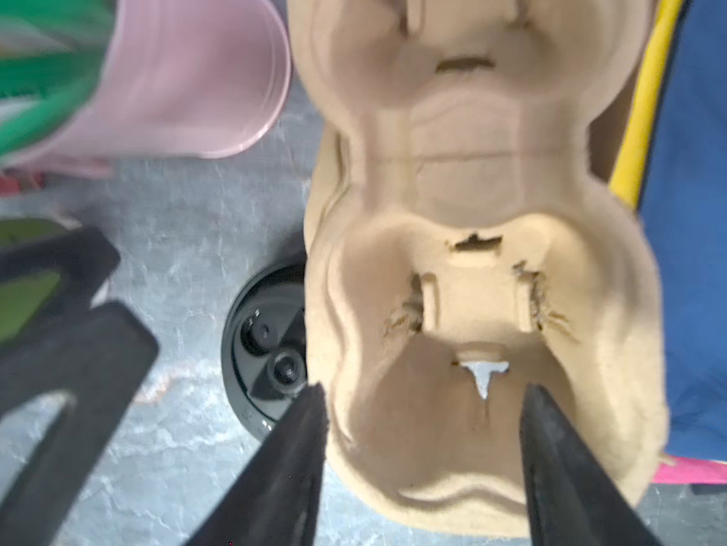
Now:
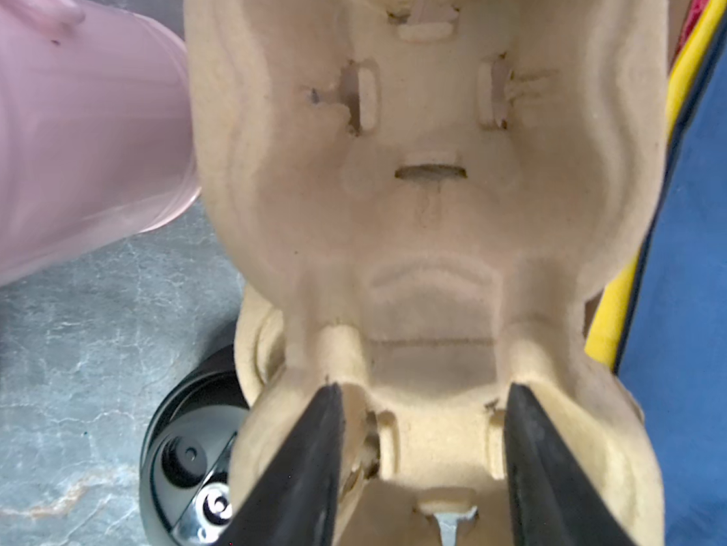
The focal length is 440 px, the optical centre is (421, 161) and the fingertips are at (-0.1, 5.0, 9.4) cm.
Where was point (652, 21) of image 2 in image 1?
out of view
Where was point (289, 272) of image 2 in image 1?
[354, 110]
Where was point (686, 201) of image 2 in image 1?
[689, 88]
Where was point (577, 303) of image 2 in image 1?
[581, 124]
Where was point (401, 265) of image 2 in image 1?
[442, 104]
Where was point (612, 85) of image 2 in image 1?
out of view
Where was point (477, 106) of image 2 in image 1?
[503, 8]
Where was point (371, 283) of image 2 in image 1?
[418, 121]
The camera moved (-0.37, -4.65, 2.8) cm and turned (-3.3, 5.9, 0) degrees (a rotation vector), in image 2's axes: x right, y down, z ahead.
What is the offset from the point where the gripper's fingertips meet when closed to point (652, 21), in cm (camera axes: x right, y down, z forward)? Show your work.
Match in image 1: out of view, so can't triangulate
Depth: about 9.2 cm
Right of the camera: about 4.8 cm
Down from the camera: about -2.7 cm
From the fingertips = (right, down, depth) - fingertips = (4.8, -2.7, 9.2) - (-0.1, 5.0, 9.4) = (4.9, -7.7, -0.2) cm
Between the fingers? no
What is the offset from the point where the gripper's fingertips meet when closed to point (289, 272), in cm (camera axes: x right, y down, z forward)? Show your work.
Match in image 1: (354, 110)
Lens distortion: small
Corrected for the turn = (354, 110) rotated by (3.3, -5.9, 0) degrees = (306, 83)
Parallax in y = 83 - 272 = -189 px
Pixels from centre = 83 - 161 = -78 px
Depth = (focal length * move down - pixels from centre * move ahead) / parallax = (440 * (-4.65) - (-78) * 2.8) / (-189) = (-2046 - (-218.4)) / (-189) = -1827.6 / (-189) = 9.7 cm
Right of the camera = (x - centre x) * depth / focal length = (289 - 421) * 9.7 / 440 = -2.9 cm
Down from the camera = (y - centre y) * depth / focal length = (272 - 161) * 9.7 / 440 = 2.4 cm
From the fingertips = (right, down, depth) - fingertips = (-2.9, 2.4, 9.7) - (-0.1, 5.0, 9.4) = (-2.8, -2.6, 0.3) cm
Between the fingers? no
